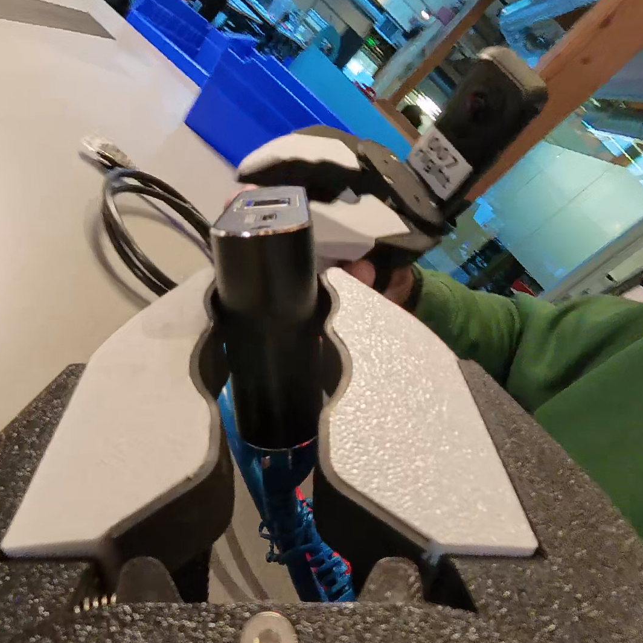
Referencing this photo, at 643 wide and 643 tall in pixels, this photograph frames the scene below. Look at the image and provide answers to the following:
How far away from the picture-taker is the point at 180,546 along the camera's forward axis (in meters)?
0.07

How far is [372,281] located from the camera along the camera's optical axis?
0.27 metres

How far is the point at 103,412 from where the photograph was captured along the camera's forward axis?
78mm

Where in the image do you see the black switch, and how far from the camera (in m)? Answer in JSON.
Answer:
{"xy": [266, 317], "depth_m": 0.103}

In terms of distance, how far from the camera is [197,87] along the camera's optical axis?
699mm

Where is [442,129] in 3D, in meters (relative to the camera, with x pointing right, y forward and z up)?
(0.070, 0.301, 0.117)

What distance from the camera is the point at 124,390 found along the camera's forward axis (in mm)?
83

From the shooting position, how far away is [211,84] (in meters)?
0.51

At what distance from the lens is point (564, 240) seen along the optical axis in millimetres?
3828

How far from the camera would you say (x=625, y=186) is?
373.5 centimetres
